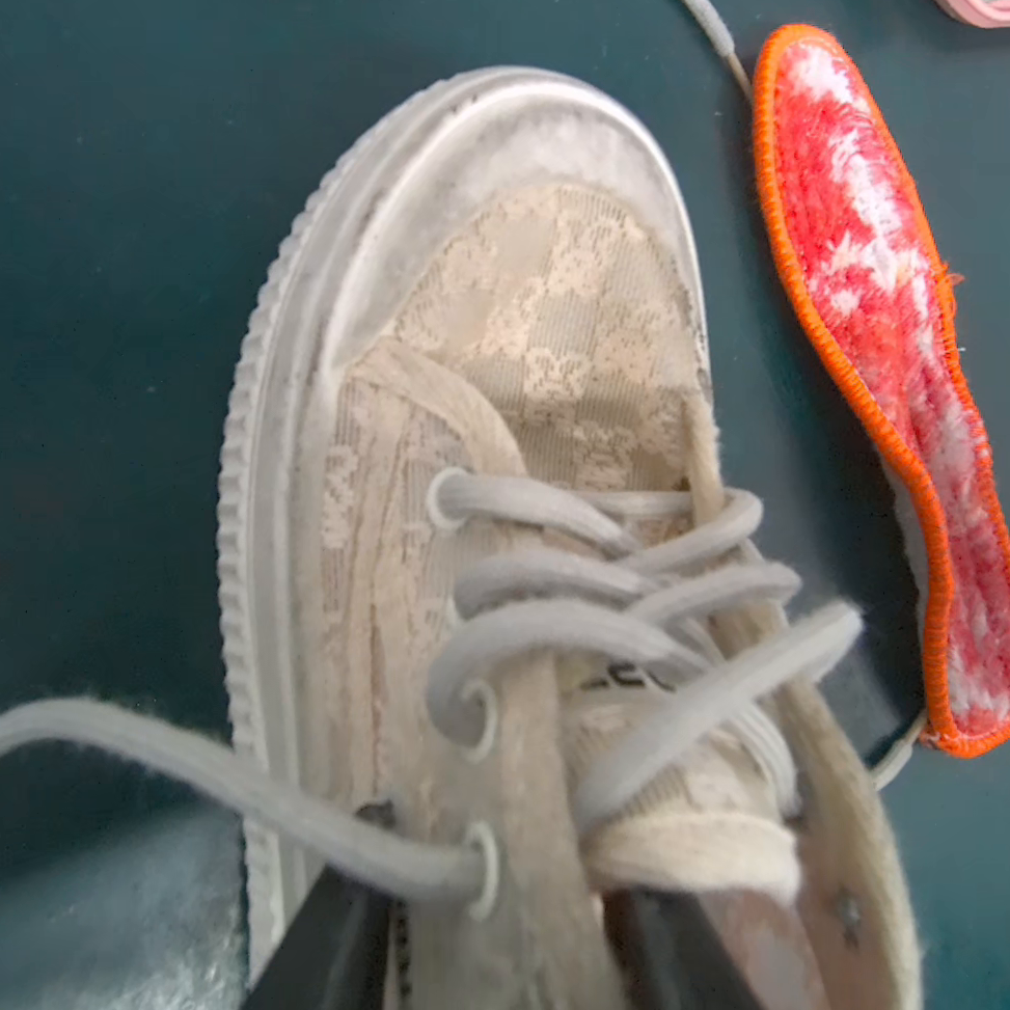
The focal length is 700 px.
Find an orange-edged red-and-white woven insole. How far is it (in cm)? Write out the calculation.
Pixel: (861, 266)
Endpoints: (787, 27), (1006, 737)
Size in pixels = sqrt((1006 - 787)^2 + (737 - 27)^2) = 743 px
Real size: about 23.1 cm
Depth = focal length * real size / size in pixels = 700 * 23.1 / 743 = 21.8 cm
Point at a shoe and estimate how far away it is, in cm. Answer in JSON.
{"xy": [515, 647], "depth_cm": 8.3}
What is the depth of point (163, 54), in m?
0.144
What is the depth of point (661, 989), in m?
0.068
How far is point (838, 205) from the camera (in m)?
0.225
